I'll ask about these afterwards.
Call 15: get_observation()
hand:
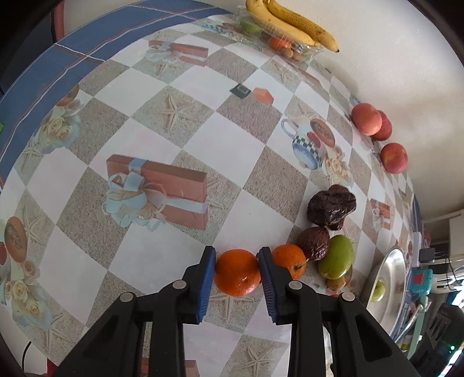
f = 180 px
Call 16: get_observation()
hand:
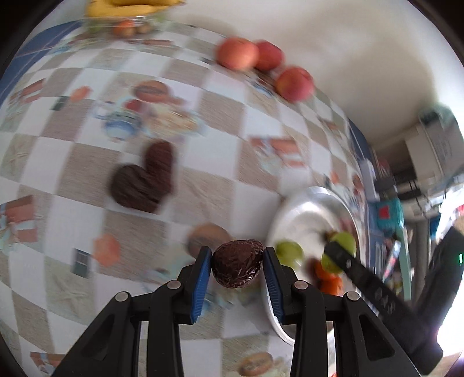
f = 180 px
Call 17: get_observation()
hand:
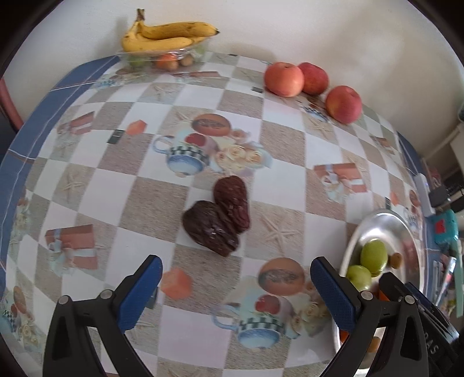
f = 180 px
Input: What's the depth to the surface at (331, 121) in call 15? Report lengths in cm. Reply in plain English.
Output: Around 23.5 centimeters.
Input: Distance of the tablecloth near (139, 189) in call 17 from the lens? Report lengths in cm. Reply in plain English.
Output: The camera is 16.9 centimeters from the tablecloth near (139, 189) in call 17.
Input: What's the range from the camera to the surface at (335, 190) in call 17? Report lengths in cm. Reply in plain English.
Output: I'd say 20.7 centimeters.
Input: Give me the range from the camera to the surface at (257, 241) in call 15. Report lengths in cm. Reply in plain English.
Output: I'd estimate 15.4 centimeters.
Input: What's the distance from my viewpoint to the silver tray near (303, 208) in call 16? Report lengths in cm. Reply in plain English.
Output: Looks like 23.6 centimeters.
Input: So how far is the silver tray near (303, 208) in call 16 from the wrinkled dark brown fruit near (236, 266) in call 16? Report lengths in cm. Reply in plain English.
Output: I'd say 16.8 centimeters.
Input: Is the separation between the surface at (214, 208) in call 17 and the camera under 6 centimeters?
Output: no
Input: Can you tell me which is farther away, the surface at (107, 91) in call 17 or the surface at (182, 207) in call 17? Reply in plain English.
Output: Probably the surface at (107, 91) in call 17.
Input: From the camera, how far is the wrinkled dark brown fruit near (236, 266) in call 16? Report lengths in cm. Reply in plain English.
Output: Somewhere near 10.2 centimeters.
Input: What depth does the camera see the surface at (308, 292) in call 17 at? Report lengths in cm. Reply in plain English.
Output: 15.8 centimeters.
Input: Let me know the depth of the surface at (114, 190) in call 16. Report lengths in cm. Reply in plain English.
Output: Somewhere near 11.8 centimeters.
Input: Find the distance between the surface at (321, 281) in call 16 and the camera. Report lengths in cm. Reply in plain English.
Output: Its depth is about 23.0 centimeters.
